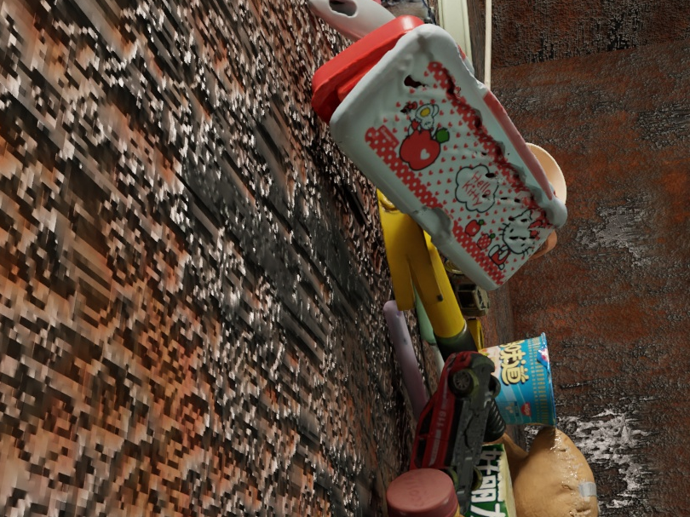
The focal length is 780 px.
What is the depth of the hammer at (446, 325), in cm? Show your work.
Edges: (386, 197), (486, 441)
Physical size across the view ≈ 21.1 cm
Size in the image = sqrt((486 - 386)^2 + (441 - 197)^2) = 264 px
Depth = focal length * physical size / size in the image = 780 * 21.1 / 264 = 62.3 cm
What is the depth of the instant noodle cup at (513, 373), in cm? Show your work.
Edges: (518, 340), (540, 424)
Physical size across the view ≈ 9.0 cm
Size in the image = sqrt((540 - 518)^2 + (424 - 340)^2) = 87 px
Depth = focal length * physical size / size in the image = 780 * 9.0 / 87 = 80.7 cm
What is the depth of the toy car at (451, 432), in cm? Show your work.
Edges: (474, 351), (463, 513)
Physical size across the view ≈ 11.6 cm
Size in the image = sqrt((474 - 463)^2 + (513 - 351)^2) = 162 px
Depth = focal length * physical size / size in the image = 780 * 11.6 / 162 = 55.9 cm
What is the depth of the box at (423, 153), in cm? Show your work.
Edges: (355, 42), (522, 266)
Physical size across the view ≈ 16.6 cm
Size in the image = sqrt((522 - 355)^2 + (266 - 42)^2) = 279 px
Depth = focal length * physical size / size in the image = 780 * 16.6 / 279 = 46.4 cm
